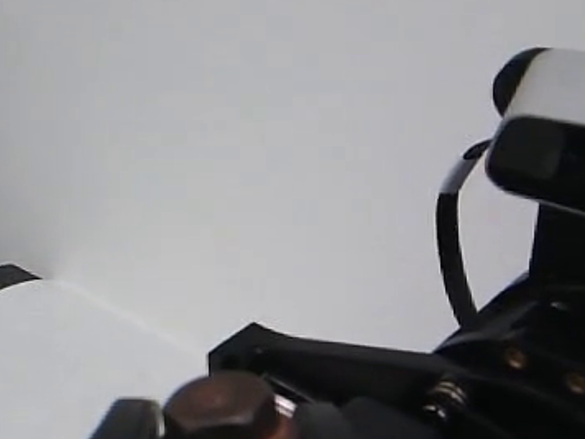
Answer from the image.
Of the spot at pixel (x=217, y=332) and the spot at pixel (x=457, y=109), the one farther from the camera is the spot at pixel (x=217, y=332).
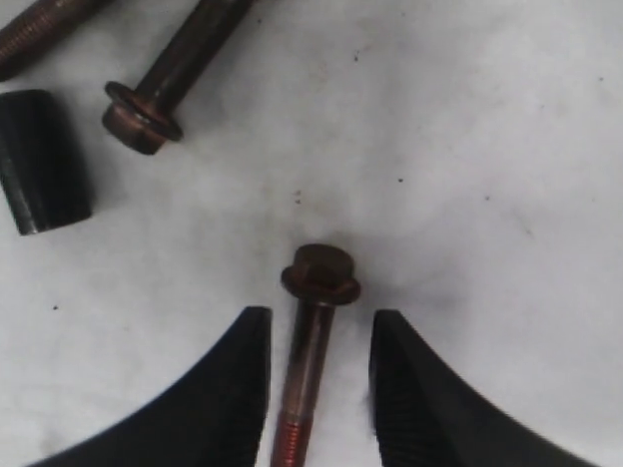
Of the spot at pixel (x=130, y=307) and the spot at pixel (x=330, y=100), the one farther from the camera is the spot at pixel (x=130, y=307).
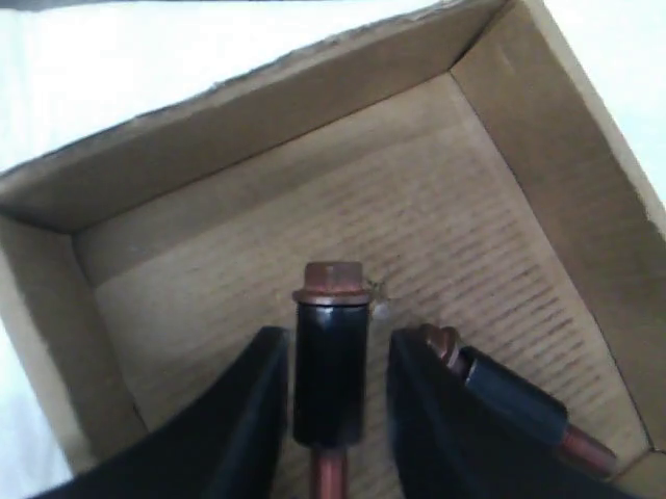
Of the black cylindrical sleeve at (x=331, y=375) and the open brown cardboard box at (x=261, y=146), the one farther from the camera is the open brown cardboard box.
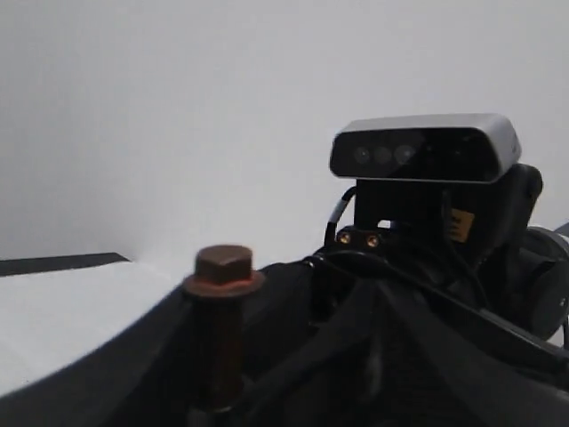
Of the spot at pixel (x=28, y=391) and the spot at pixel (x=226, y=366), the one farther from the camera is the spot at pixel (x=226, y=366).
